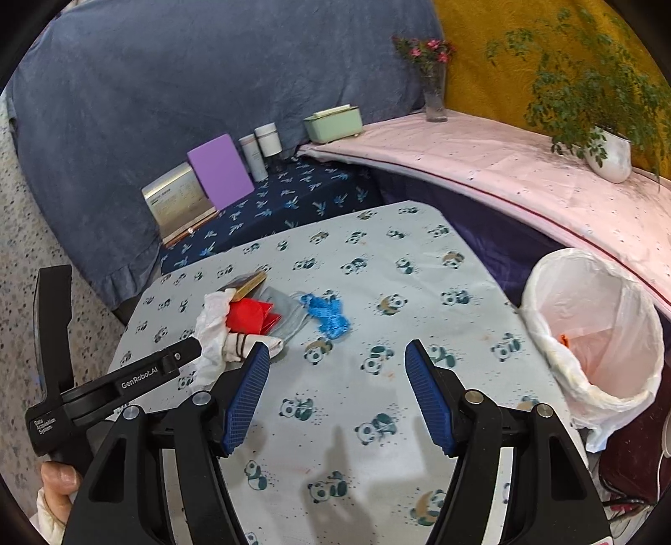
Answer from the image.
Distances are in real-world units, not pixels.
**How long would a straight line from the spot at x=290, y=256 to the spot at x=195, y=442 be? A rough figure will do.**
391 mm.

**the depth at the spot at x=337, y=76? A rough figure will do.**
821 mm.

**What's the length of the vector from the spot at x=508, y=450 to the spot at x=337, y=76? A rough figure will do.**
1199 mm.

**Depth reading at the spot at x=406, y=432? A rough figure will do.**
196 mm.

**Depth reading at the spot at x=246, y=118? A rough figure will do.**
795 mm.

